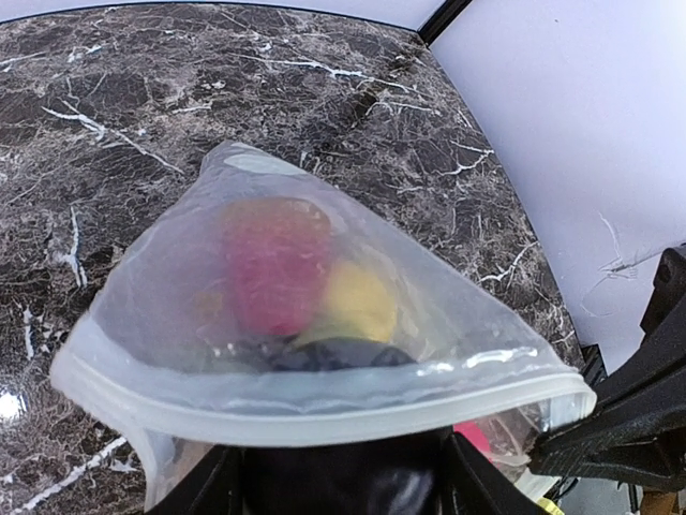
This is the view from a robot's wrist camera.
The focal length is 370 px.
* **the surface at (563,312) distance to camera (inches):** 20.9
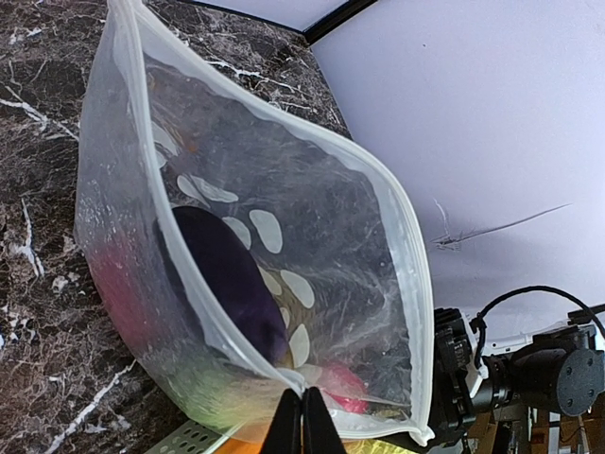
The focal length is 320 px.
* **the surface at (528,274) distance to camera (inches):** 22.9
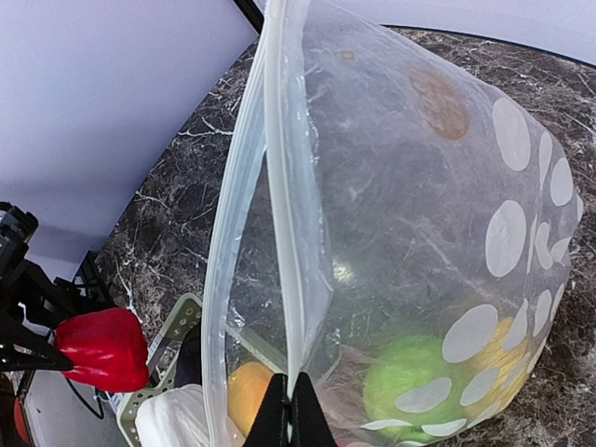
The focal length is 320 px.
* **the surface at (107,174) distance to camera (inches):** 24.9
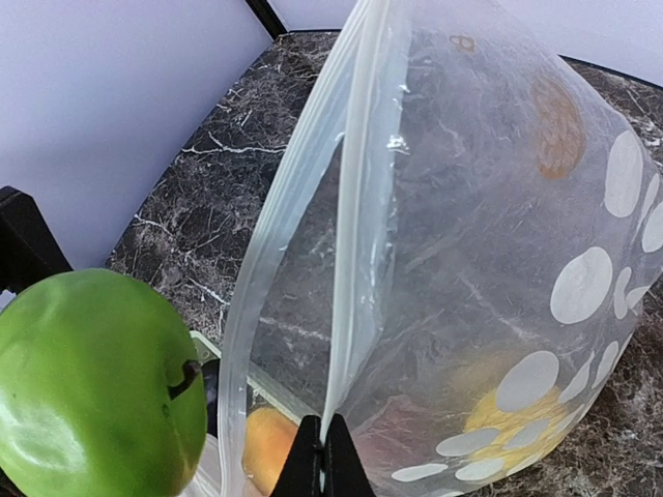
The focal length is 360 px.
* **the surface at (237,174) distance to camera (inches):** 21.0
